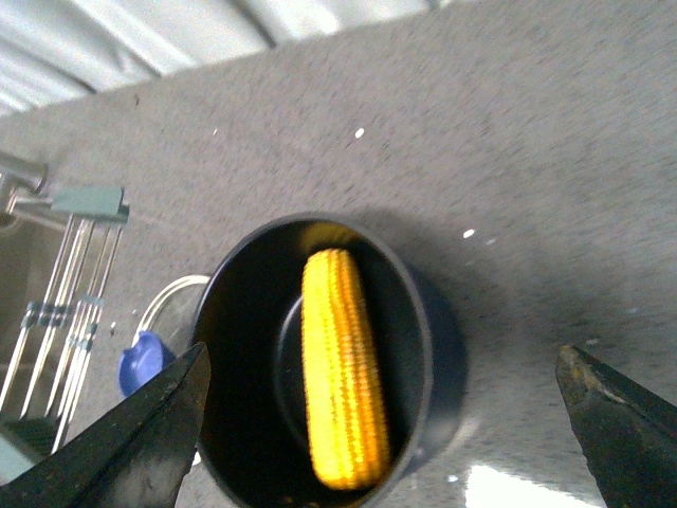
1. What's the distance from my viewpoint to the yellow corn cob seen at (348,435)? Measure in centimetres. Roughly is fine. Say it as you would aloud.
twenty-five centimetres
